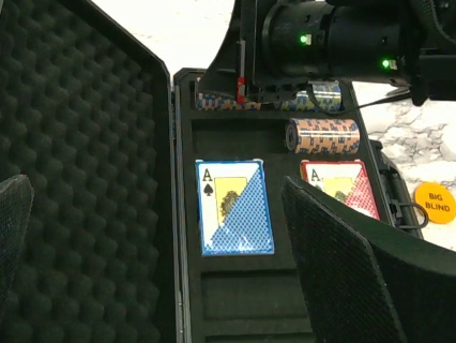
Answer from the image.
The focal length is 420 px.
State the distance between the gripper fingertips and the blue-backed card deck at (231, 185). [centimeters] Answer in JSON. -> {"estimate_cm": 26.0}
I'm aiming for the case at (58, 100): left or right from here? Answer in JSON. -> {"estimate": "left"}
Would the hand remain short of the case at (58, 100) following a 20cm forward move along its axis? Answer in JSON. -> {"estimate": false}
